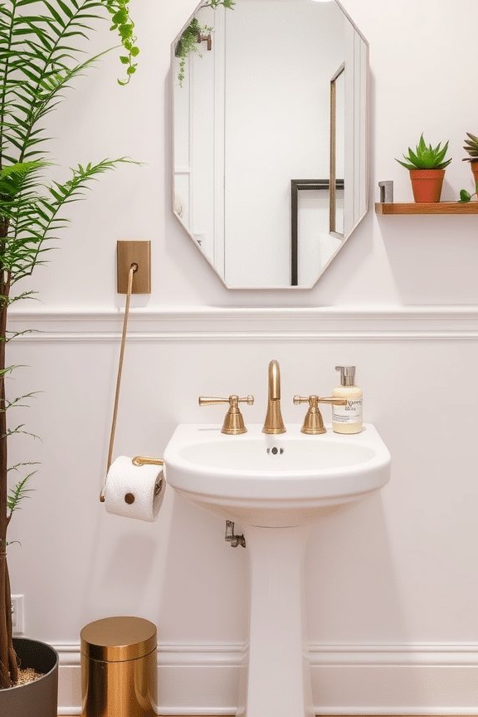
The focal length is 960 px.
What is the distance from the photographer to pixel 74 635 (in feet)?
8.34

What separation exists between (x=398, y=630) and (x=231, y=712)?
0.47 meters

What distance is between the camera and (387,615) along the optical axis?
2.52m

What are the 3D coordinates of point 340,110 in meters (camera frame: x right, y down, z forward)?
(0.25, -0.61, 2.34)

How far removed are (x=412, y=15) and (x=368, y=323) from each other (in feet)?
2.56

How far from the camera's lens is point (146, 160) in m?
2.39

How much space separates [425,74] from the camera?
2.35 meters

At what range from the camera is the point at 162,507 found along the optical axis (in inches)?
98.2

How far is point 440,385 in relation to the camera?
2.44m

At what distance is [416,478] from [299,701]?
626 millimetres

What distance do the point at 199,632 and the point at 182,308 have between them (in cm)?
83

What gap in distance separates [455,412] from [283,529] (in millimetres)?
616

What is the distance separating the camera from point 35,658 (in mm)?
2256

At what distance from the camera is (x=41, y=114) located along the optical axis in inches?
79.8

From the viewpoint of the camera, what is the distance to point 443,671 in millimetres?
2516

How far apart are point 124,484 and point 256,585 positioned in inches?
14.7

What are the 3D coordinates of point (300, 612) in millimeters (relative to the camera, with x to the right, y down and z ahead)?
(138, 558, 2183)

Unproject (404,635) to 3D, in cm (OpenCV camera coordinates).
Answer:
(42, 70, 252)
